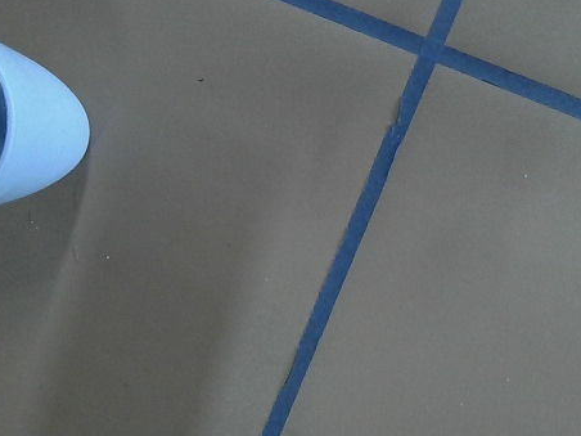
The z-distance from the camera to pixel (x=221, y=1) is 31.6 cm.
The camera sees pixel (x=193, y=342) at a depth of 33.4 cm.
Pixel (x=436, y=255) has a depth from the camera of 32.2 cm.
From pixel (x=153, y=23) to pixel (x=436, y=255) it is 19.7 cm.
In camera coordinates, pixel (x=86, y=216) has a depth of 33.1 cm.
